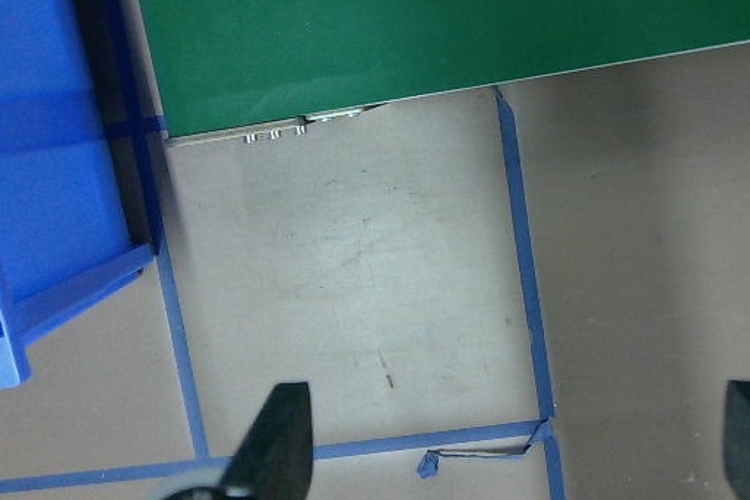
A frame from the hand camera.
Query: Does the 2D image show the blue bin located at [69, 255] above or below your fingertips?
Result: above
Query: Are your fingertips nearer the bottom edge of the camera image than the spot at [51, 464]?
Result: no
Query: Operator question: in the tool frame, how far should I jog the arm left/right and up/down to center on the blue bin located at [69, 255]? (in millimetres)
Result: left 242, down 26
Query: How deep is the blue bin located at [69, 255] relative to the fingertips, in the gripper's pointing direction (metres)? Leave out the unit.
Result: 0.220
